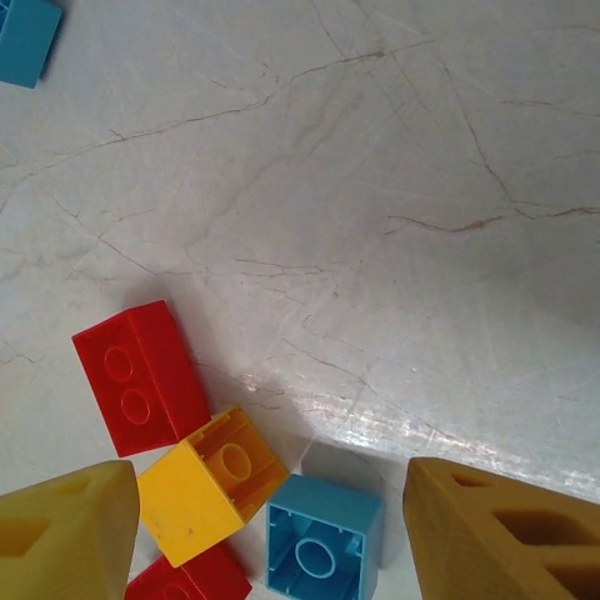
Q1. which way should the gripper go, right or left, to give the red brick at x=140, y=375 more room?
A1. Right

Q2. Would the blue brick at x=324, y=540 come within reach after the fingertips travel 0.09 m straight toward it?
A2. Yes

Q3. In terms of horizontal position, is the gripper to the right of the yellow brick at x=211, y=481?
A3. Yes

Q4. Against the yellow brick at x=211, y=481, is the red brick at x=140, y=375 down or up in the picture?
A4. Up

